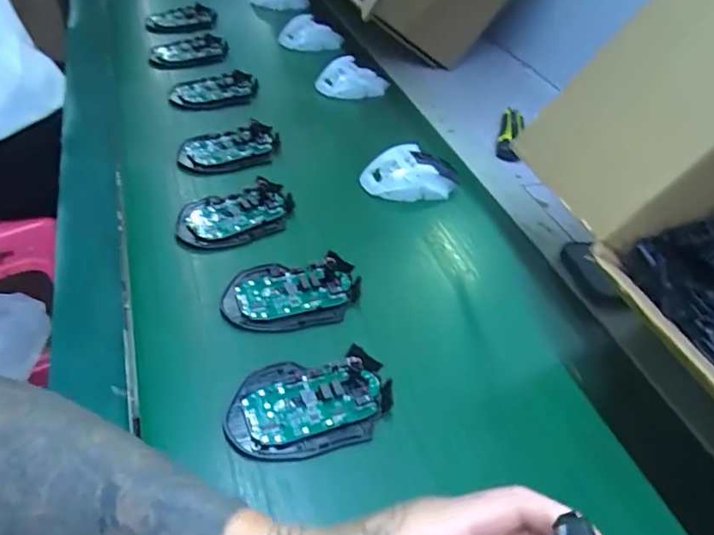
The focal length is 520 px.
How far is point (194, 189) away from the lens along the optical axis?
1.812 feet

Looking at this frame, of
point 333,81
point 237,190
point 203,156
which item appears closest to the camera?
point 237,190

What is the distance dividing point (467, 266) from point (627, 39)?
0.25m

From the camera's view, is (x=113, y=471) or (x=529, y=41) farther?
(x=529, y=41)

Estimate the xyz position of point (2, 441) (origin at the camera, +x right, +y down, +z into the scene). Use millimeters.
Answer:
(-173, 85, 254)

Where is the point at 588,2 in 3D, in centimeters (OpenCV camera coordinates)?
(42.7, -49.0, 96.4)

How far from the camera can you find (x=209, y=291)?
0.44m

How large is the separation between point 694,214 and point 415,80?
0.49 metres

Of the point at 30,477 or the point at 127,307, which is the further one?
the point at 127,307

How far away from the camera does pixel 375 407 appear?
377 millimetres

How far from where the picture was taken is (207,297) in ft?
1.44

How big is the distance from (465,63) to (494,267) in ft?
1.31

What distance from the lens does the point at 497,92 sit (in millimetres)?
855

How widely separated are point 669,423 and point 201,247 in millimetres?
470

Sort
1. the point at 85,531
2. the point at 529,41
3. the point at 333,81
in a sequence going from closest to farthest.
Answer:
the point at 85,531, the point at 333,81, the point at 529,41

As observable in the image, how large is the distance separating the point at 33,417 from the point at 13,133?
1.957 feet

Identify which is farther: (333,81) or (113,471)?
(333,81)

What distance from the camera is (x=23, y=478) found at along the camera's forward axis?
24.5cm

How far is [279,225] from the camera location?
518 millimetres

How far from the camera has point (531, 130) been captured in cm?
50.9

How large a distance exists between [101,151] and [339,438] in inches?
16.00

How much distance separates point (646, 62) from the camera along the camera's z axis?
0.50 meters

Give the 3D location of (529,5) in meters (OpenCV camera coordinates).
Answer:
(0.299, -0.454, 0.905)
